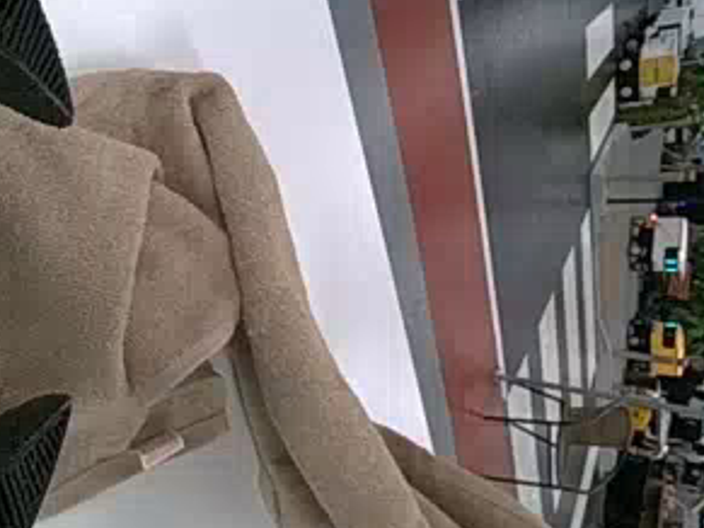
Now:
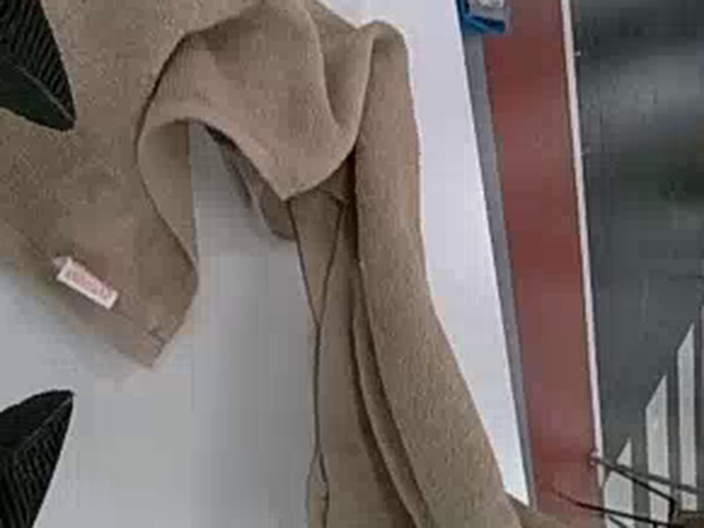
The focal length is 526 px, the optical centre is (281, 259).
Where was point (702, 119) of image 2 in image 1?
[573, 54]
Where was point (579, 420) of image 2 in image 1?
[483, 344]
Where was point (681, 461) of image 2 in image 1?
[568, 366]
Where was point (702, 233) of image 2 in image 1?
[577, 162]
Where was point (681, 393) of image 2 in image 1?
[566, 307]
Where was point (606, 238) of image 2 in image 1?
[495, 175]
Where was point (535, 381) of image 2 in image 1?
[442, 315]
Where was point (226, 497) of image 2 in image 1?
[136, 509]
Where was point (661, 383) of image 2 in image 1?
[550, 300]
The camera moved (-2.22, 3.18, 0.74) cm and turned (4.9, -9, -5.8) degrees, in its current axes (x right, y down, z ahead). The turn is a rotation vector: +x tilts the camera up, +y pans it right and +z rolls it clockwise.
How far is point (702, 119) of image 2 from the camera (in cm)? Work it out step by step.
Same point in image 1: (573, 54)
Lens distortion: small
Without the rotation = (573, 54) rotated by (-4.9, 9, 5.8) degrees = (701, 122)
Disparity in y = 122 - 119 = 3 px, too small to triangulate
Depth by eye ≈ 462.1 cm
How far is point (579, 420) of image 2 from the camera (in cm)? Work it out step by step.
Same point in image 1: (483, 344)
Lens distortion: small
Without the rotation = (483, 344) rotated by (-4.9, 9, 5.8) degrees = (577, 426)
Disparity in y = 426 - 420 = 6 px, too small to triangulate
Depth by eye ≈ 299.0 cm
